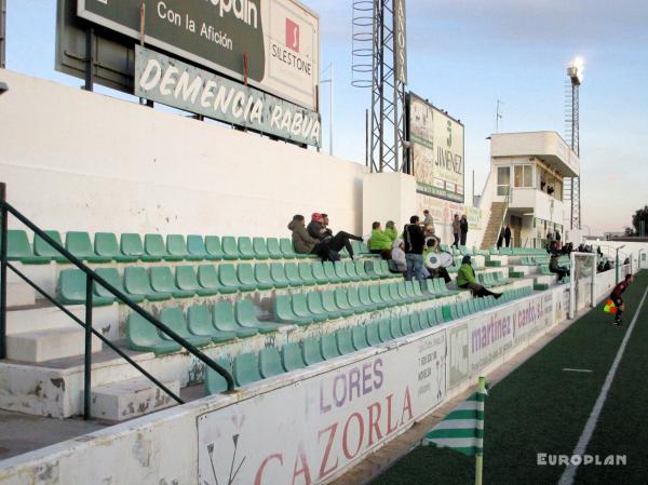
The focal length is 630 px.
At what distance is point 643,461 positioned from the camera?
5.18 m

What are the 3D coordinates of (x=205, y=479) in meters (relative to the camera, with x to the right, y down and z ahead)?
(-0.61, 1.22, 3.27)

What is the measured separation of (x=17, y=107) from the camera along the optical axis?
25.9 ft

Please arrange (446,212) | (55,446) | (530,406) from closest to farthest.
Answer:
(55,446) < (530,406) < (446,212)

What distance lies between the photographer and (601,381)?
8398 millimetres

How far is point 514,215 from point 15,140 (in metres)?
34.1

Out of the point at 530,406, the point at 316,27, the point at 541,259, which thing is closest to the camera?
the point at 530,406

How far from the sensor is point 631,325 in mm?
14828

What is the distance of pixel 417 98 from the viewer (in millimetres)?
19219

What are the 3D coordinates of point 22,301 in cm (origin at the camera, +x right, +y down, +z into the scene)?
(-265, 52, 557)

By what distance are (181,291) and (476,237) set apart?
21666 mm

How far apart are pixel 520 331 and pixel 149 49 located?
8037 millimetres

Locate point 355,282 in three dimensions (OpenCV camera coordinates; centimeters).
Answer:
(57, 71, 1129)

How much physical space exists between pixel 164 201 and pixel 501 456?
693 cm

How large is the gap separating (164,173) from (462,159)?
15.7 meters

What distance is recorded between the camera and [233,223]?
12.1 m

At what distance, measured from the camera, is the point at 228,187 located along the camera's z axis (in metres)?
12.0

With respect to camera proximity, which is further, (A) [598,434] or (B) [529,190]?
(B) [529,190]

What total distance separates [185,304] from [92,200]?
9.61 ft

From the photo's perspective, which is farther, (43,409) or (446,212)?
(446,212)

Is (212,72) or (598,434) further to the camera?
(212,72)

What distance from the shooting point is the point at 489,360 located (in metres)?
9.17

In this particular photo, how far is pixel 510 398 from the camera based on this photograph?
24.5ft
